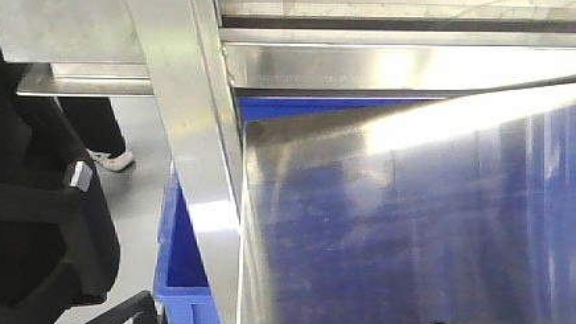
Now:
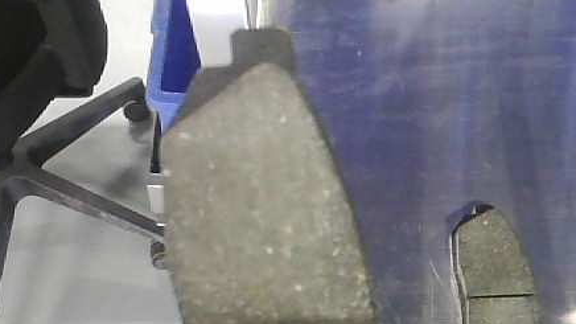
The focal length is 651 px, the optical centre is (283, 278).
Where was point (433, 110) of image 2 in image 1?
[391, 255]
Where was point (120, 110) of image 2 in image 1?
[130, 320]
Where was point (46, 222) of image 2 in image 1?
out of view
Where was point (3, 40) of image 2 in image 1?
[28, 256]
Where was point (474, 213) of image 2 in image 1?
out of view
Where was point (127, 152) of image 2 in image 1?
out of view
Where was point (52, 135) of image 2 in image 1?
out of view
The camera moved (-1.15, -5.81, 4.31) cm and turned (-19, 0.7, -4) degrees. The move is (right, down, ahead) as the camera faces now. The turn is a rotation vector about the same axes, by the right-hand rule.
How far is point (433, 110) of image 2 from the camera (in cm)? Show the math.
Same point in image 1: (391, 255)
Lens distortion: small
With the camera's turn undone = (391, 255) rotated by (19, -0.7, 4) degrees = (399, 36)
Disparity in y = 36 - 110 = -74 px
Pixels from centre = 36 - 278 = -242 px
Depth = (focal length * move down - pixels from centre * move ahead) / disparity = (651 * (-5.81) - (-242) * 4.31) / (-74) = (-3782.31 - (-1043.02)) / (-74) = -2739.29 / (-74) = 37.0 cm
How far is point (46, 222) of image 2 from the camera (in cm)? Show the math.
Same point in image 1: out of view, so can't triangulate
Depth by eye ≈ 131.2 cm
